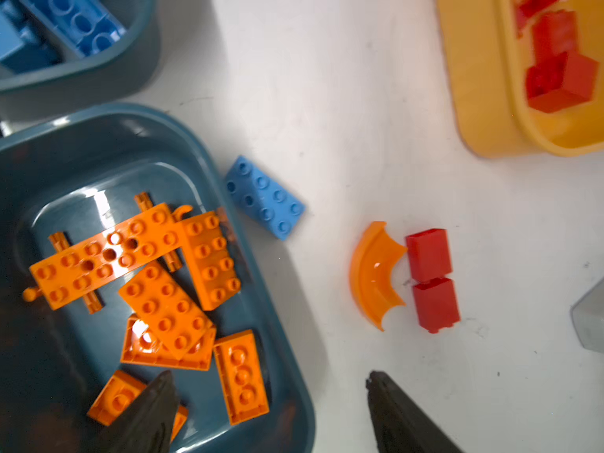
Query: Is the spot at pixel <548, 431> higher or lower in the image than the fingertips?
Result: Lower.
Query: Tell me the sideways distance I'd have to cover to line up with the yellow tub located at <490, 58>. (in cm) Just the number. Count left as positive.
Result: -16.7
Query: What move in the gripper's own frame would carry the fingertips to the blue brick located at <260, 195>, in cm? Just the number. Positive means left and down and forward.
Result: 0.3, -2.1, 13.0
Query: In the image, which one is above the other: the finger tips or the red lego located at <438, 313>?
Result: The red lego located at <438, 313>.
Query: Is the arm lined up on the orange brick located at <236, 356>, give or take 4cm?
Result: No.
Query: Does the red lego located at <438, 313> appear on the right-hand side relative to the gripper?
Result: Yes.
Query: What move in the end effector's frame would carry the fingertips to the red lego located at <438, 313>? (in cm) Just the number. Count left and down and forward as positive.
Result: -15.7, 8.2, 12.1
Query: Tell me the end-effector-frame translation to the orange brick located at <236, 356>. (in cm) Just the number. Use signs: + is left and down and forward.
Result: 2.3, 8.8, 8.5
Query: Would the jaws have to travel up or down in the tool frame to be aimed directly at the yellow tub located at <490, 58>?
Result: up
